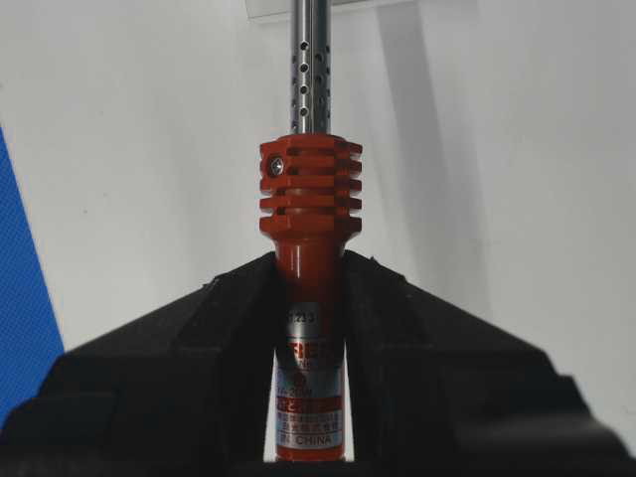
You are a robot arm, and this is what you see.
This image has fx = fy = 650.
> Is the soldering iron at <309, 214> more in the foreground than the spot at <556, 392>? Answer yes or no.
No.
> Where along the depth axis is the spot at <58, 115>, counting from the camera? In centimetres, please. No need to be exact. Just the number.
20
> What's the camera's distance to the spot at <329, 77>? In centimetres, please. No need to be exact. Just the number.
16
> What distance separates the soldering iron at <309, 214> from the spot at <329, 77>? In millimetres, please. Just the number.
36
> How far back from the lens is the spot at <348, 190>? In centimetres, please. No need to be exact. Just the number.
15
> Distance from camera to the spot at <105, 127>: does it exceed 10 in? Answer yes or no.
No.
